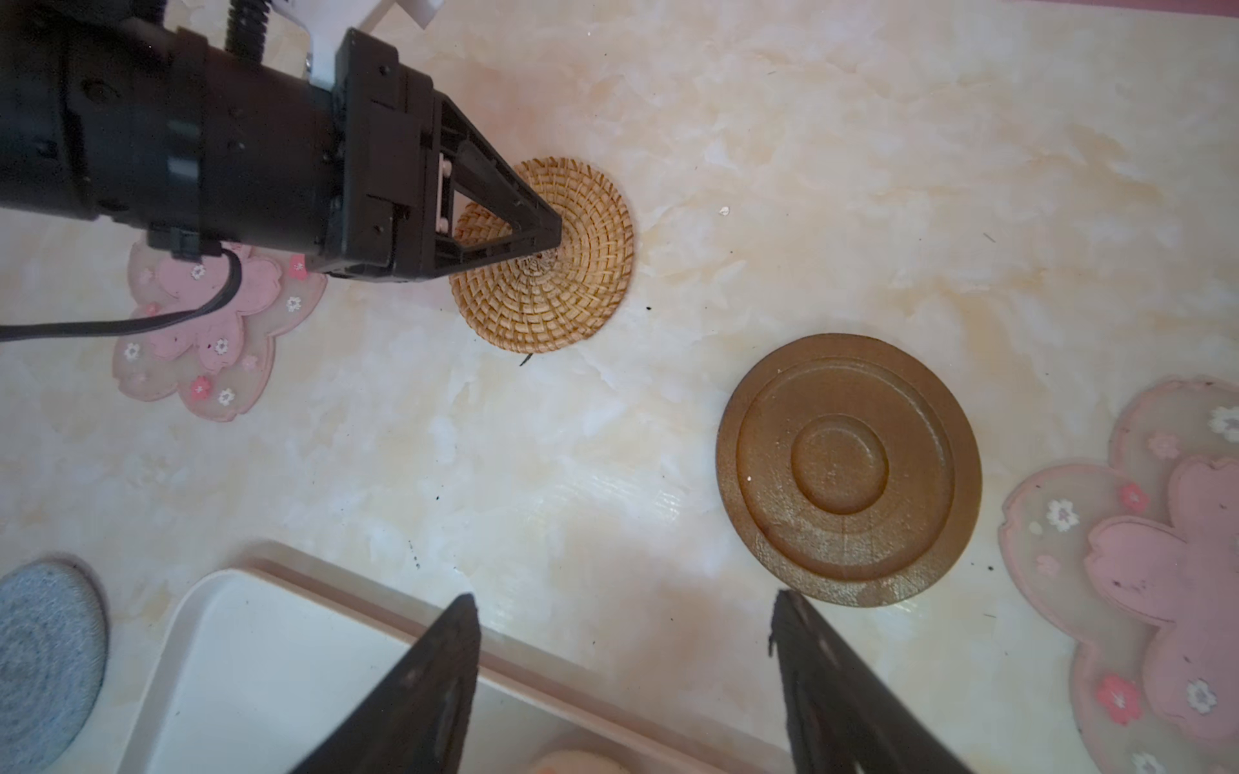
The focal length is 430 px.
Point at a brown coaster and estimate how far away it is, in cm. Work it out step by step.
Location: (849, 463)
Edges: (757, 557), (941, 382)
Size in the image = sqrt((941 - 757)^2 + (557 - 382)^2) = 254 px
Physical size: about 10.8 cm
Distance from the camera = focal length * physical size / size in the image = 430 * 10.8 / 254 = 18.3 cm
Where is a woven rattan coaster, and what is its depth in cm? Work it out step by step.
Location: (539, 302)
Edges: (501, 347), (602, 175)
Size in the image = sqrt((602 - 501)^2 + (347 - 175)^2) = 199 px
Physical size: about 10.8 cm
Distance from the camera = focal length * physical size / size in the image = 430 * 10.8 / 199 = 23.3 cm
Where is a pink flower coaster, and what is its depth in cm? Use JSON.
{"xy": [208, 358], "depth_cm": 26.7}
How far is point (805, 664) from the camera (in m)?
0.085
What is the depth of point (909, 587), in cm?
17.8
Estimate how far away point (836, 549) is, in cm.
18.6
